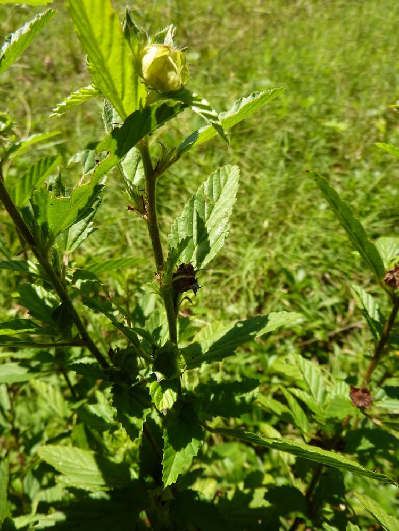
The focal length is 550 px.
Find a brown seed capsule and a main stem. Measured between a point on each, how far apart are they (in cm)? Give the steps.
Brown seed capsule: pixel (185, 279), depth ≈ 15.4 cm
Main stem: pixel (156, 234), depth ≈ 15.4 cm
Difference across the image ≈ 1.5 cm
Depth difference = 15.4 - 15.4 = 0.0 cm
Straight-line distance = sqrt(difference across the image^2 + depth difference^2) = sqrt(1.5^2 + 0.0^2) = 1.5 cm
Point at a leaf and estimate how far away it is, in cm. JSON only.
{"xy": [231, 337], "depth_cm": 18.0}
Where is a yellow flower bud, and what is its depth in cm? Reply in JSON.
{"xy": [164, 68], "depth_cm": 13.0}
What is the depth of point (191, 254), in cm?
17.0
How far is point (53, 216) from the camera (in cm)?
15.2
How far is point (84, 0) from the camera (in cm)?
11.2
